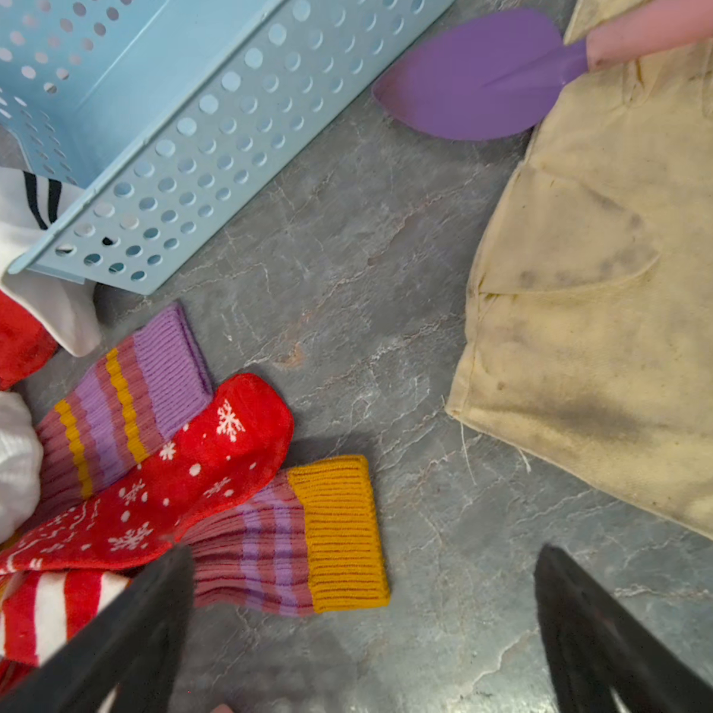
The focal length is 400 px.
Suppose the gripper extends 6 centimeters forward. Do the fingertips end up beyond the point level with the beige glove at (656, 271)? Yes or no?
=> No
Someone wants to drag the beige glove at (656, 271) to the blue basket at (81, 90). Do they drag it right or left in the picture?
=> left
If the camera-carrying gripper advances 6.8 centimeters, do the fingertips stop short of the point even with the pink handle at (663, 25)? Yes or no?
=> Yes
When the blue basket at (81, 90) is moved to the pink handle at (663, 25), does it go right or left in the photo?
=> right
